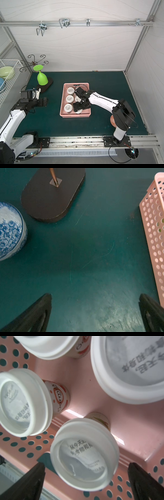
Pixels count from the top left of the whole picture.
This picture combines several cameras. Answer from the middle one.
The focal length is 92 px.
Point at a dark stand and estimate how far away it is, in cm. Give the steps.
Pixel: (53, 196)
Edge pixels: (31, 178), (73, 201)
Size in the image = √((73 - 31)² + (201 - 178)²) = 48 px
Real size ≈ 12.3 cm
Depth = focal length · real size / size in the image = 92 · 12.3 / 48 = 23.6 cm
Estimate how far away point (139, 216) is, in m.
0.265
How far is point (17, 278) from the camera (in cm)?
20.1
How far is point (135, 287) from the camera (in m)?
0.220
